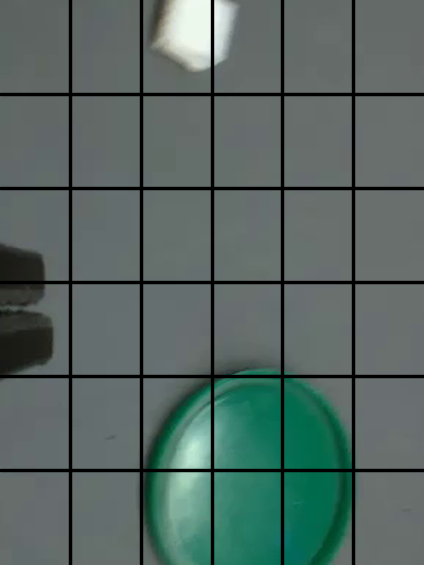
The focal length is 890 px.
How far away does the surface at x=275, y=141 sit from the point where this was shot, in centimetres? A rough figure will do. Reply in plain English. It's roughly 35 cm from the lens.
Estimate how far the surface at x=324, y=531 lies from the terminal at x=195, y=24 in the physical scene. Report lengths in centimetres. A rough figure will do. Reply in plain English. That's roughly 19 cm.
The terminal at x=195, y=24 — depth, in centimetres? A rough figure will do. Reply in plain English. Somewhere near 32 cm.
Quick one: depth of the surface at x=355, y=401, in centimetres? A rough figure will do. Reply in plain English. 36 cm or so.
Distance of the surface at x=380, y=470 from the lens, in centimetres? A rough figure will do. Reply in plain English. 36 cm.
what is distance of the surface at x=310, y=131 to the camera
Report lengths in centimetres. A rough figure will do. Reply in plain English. Approximately 35 cm.
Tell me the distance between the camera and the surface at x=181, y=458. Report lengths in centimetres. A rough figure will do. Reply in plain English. Around 31 cm.
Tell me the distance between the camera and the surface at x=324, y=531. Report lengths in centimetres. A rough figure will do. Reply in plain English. The depth is 34 cm.
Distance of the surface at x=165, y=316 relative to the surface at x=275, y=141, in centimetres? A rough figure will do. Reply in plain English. 8 cm or so.
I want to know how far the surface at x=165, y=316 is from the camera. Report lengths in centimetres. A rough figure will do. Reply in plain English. I'd say 32 cm.
